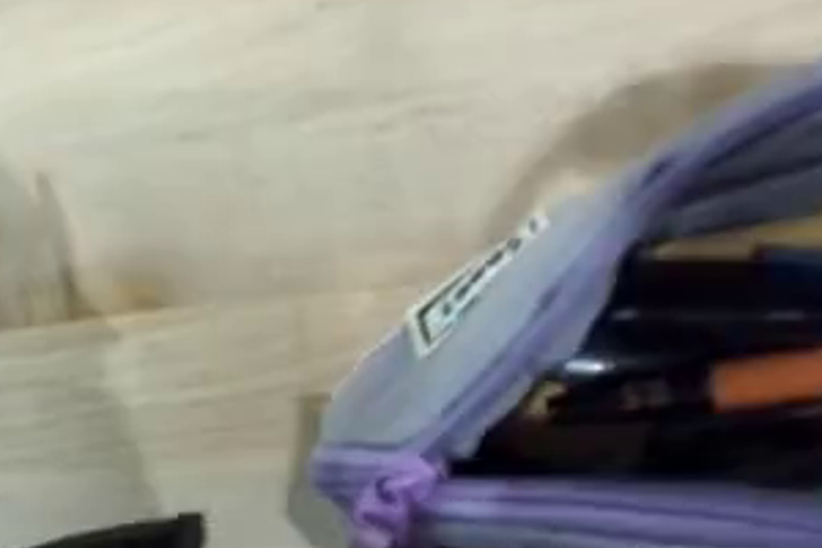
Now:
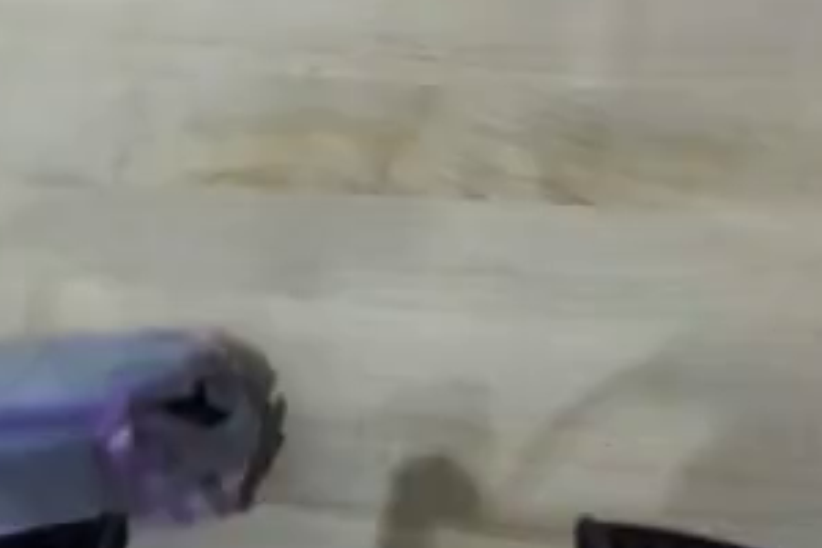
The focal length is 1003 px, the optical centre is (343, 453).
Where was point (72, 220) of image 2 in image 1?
out of view
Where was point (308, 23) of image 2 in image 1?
out of view
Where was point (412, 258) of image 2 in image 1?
out of view
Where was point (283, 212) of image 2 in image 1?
out of view
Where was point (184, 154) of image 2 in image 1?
out of view
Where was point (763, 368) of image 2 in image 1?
out of view
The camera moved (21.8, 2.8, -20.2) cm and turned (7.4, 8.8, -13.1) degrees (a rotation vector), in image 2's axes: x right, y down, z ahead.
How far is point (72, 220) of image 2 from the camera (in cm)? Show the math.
Match in image 1: out of view, so can't triangulate
Depth ≈ 45.2 cm
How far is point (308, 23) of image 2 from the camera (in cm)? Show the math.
Match in image 1: out of view, so can't triangulate
Depth ≈ 42.5 cm
